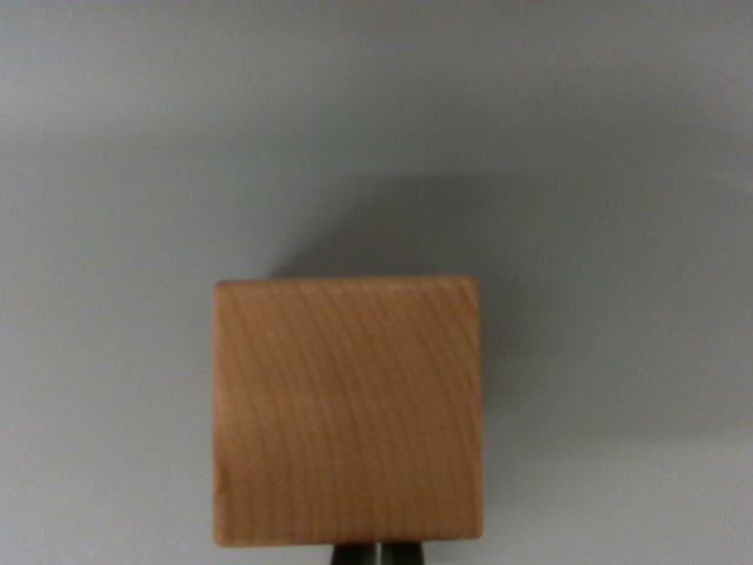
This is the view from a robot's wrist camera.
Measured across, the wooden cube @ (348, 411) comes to 1.7 inches.
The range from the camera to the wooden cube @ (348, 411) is 4.6 inches.
